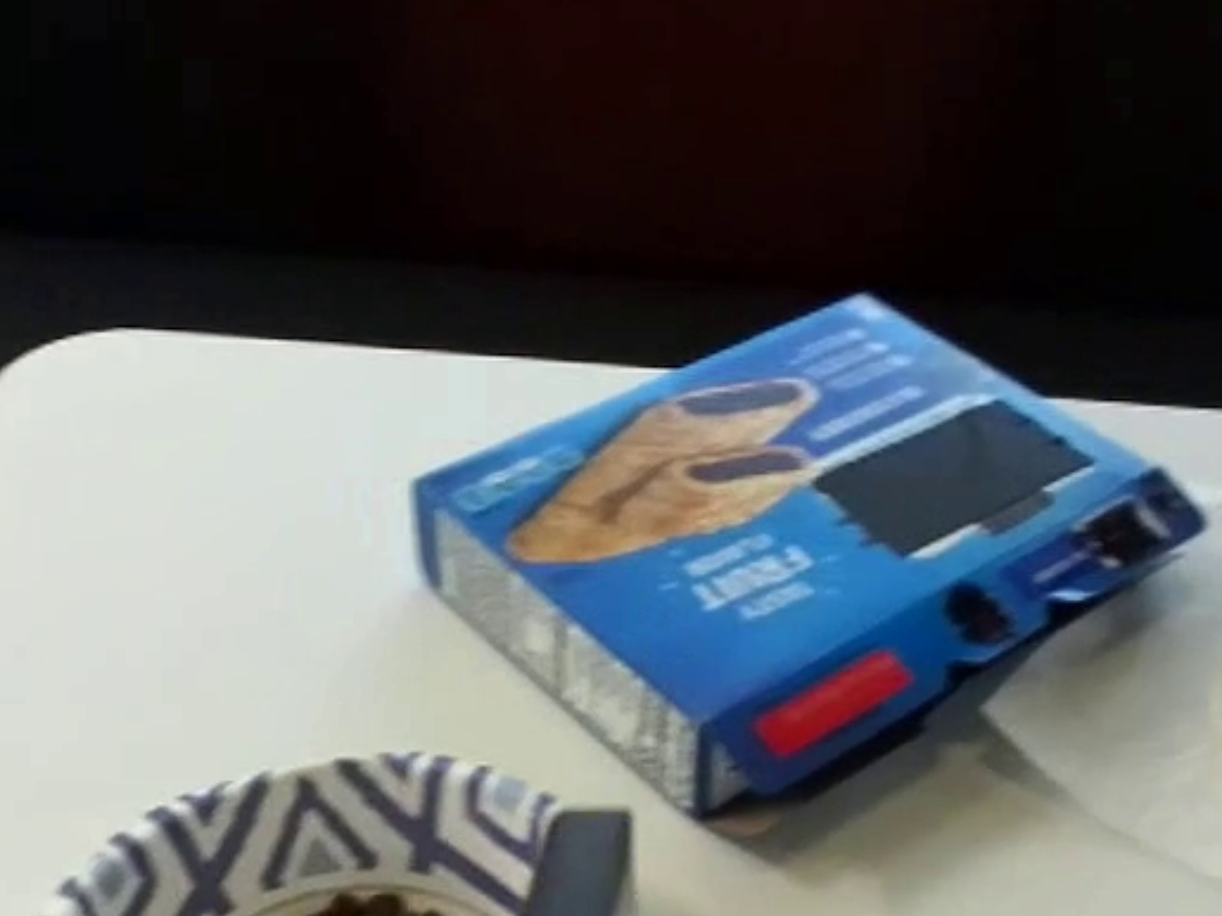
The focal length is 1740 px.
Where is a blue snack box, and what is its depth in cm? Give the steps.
Location: (788, 535)
Edge pixels: (522, 669), (1091, 430)
Apparent span = √((1091 − 522)² + (669 − 430)²) = 617 px
Actual span ≈ 20.4 cm
Depth = focal length × actual span ÷ apparent span = 1740 × 20.4 ÷ 617 = 57.5 cm
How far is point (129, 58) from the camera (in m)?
1.07
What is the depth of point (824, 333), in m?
0.61
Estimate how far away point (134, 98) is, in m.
1.09
